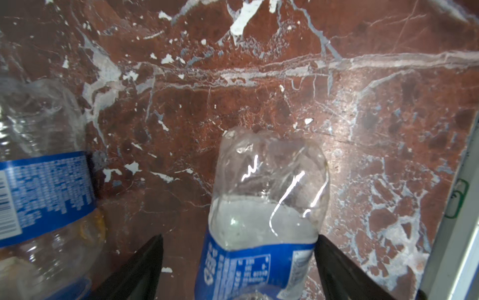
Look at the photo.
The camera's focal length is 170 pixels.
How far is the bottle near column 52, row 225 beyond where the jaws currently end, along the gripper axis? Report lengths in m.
0.008

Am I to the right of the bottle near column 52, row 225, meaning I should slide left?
yes

